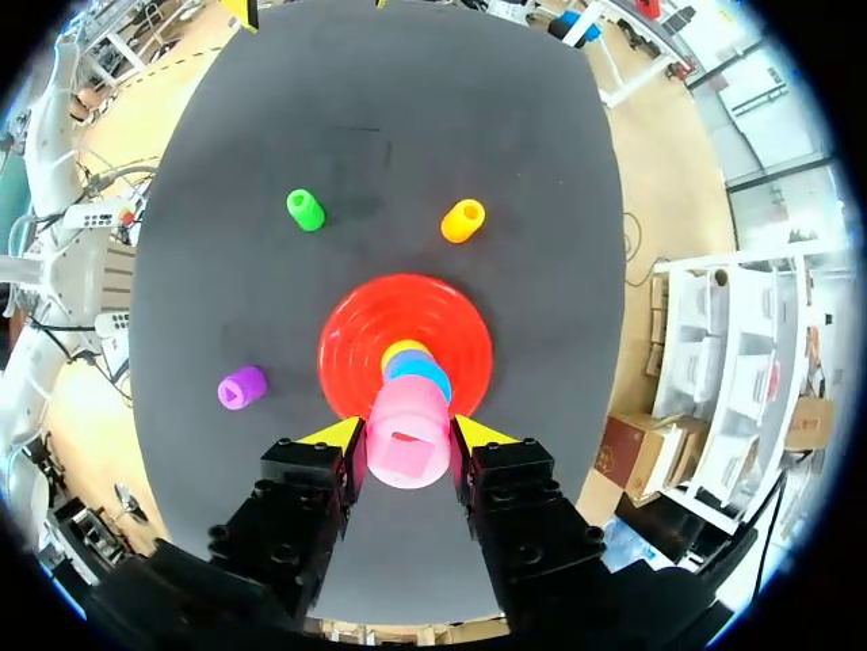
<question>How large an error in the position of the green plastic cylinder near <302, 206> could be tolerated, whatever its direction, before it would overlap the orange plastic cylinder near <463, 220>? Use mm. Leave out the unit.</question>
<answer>116</answer>
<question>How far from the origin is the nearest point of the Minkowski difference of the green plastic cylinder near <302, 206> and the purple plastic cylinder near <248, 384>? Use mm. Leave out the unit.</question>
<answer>149</answer>
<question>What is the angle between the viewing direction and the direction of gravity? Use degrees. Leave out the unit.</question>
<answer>9</answer>
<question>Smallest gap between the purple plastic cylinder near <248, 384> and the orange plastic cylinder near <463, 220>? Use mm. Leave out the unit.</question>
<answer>234</answer>
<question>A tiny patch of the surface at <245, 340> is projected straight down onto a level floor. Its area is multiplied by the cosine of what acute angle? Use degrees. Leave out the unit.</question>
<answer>0</answer>
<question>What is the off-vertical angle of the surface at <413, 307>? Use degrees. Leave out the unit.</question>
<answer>89</answer>
